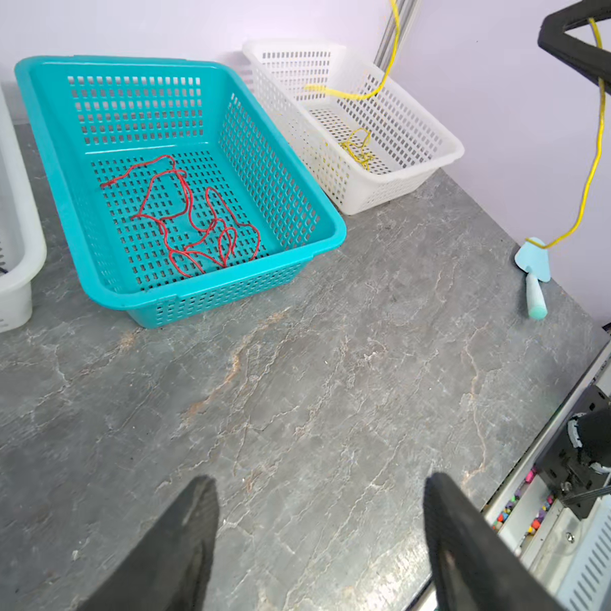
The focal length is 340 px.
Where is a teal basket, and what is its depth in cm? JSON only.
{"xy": [115, 62], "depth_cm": 43.5}
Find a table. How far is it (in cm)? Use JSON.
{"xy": [296, 396], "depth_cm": 38.2}
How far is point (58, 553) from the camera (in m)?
0.262
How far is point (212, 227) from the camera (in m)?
0.452
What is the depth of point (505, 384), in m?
0.477
